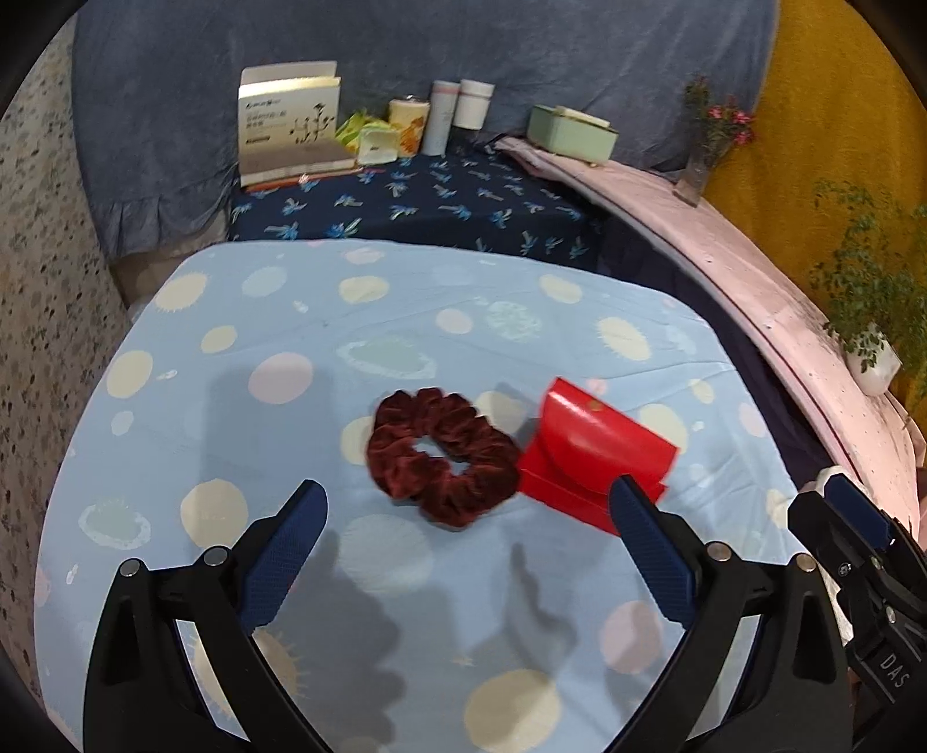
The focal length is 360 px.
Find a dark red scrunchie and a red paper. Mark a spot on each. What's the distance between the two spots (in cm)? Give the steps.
Dark red scrunchie: at (404, 471), depth ≈ 17.1 cm
Red paper: at (584, 445), depth ≈ 18.6 cm
Difference in the image plane ≈ 9.6 cm
Depth difference = 18.6 - 17.1 = 1.5 cm
Straight-line distance = sqrt(difference in the image plane^2 + depth difference^2) = sqrt(9.6^2 + 1.5^2) = 9.7 cm
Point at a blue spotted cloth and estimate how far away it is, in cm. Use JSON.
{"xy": [478, 202], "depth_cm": 56.1}
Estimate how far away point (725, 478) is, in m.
0.239
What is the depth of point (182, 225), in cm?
50.9
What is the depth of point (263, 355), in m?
0.237
